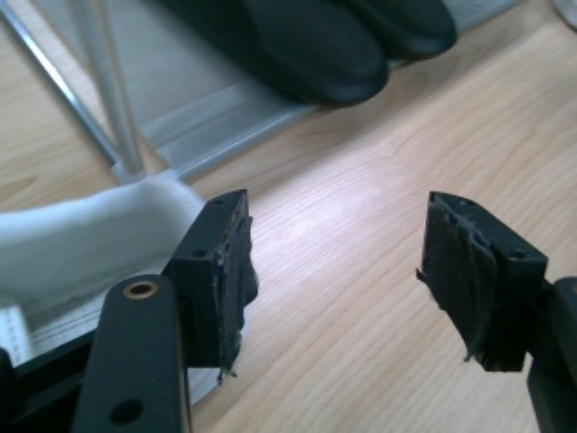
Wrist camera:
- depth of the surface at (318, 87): 25 cm
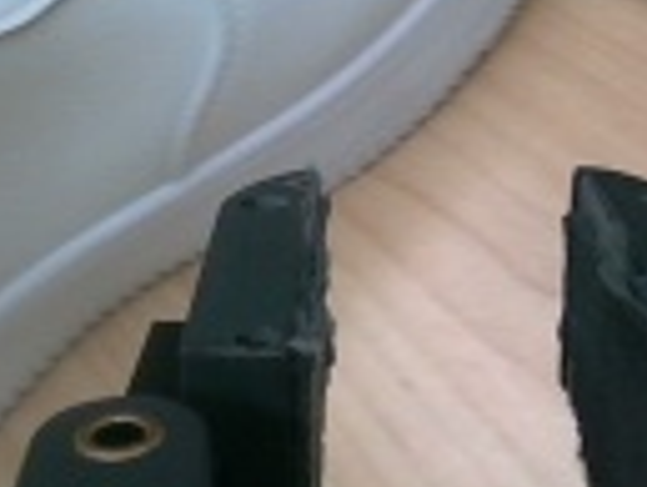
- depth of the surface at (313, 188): 11 cm
